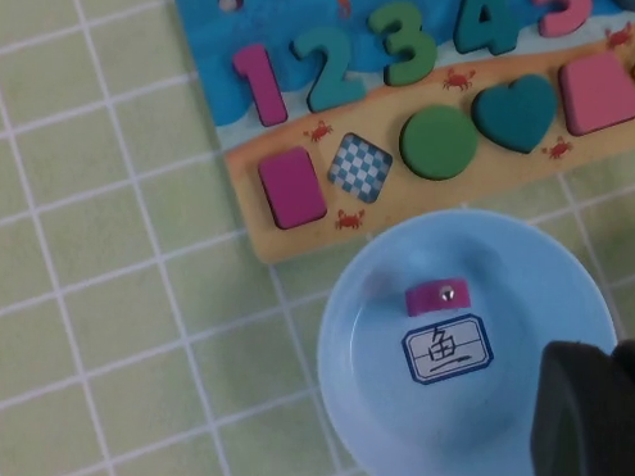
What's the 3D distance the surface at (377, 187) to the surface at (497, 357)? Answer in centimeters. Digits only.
9.7
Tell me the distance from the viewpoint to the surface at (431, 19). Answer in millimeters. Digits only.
390
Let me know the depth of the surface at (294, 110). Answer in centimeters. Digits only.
38.0
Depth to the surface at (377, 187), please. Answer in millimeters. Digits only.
371
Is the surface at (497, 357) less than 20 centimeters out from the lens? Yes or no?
No
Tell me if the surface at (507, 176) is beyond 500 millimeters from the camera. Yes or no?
No
